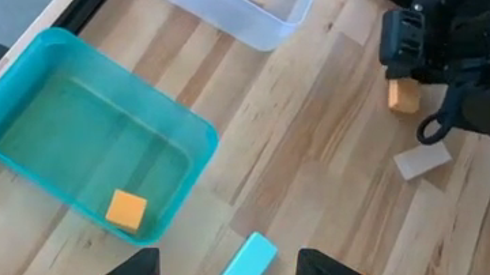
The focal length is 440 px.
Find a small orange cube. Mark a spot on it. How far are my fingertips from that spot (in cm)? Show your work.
Where the fingertips would meet: at (235, 271), depth ≈ 11.0 cm
Small orange cube: at (127, 208), depth ≈ 39.8 cm
Forward = object depth - fingertip depth = 39.8 - 11.0 = 28.8 cm
Right of the fingertips ≈ -7.1 cm
Down from the fingertips ≈ -0.6 cm
Total distance = √(forward² + right² + down²) = √(28.8² + (-7.1)² + (-0.6)²) = 29.7 cm
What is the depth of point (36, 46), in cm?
38.3
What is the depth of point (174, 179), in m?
0.444
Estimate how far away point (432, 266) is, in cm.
48.1
